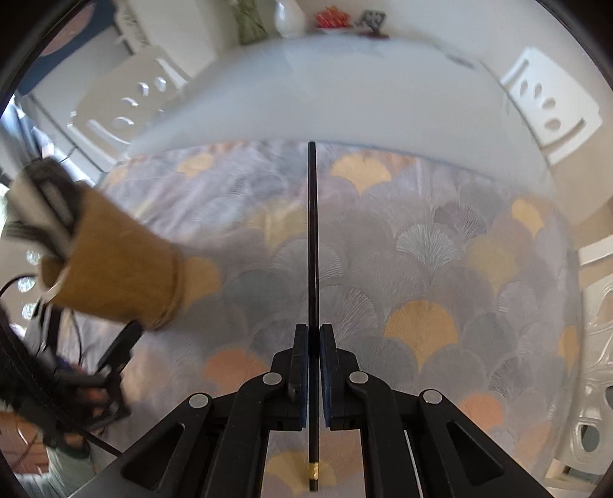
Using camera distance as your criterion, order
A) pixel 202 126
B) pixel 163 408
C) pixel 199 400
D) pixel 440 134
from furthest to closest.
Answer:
pixel 202 126 → pixel 440 134 → pixel 163 408 → pixel 199 400

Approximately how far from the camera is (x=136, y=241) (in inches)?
6.20

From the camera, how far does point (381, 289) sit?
18.6 centimetres

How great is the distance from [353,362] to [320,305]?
99 mm

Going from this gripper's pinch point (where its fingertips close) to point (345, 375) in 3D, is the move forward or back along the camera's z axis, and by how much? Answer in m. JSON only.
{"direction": "back", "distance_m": 0.049}

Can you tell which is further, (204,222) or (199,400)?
(204,222)

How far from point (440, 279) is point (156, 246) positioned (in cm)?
25.5

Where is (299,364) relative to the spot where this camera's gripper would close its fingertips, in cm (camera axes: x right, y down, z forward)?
(-0.4, -0.2, -4.5)

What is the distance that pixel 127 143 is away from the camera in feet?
1.333

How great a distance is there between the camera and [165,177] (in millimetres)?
266

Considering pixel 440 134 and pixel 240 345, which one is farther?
pixel 440 134

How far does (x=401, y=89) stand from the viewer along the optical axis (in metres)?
0.287

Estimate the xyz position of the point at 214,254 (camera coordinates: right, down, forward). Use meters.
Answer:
(-0.090, -0.017, 0.216)

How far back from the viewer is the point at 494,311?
16.2 centimetres

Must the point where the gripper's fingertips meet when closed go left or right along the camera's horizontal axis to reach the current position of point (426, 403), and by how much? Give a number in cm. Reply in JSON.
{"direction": "right", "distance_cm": 3.6}

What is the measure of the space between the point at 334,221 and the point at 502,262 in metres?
0.175

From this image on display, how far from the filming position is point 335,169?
0.745ft

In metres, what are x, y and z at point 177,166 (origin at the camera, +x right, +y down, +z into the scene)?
(-0.181, -0.148, 0.269)

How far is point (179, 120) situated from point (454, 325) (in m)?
0.528

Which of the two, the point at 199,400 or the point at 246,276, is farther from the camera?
the point at 246,276

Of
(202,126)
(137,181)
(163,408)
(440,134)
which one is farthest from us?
(202,126)

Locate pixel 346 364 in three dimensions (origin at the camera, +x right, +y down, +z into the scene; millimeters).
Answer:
(16, 37, 89)

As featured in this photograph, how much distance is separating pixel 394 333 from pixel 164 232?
259mm

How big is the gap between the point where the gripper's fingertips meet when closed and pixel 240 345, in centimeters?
8.6

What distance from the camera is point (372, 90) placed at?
288 millimetres

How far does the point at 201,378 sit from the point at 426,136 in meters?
0.371

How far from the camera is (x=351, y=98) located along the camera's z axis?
283 mm
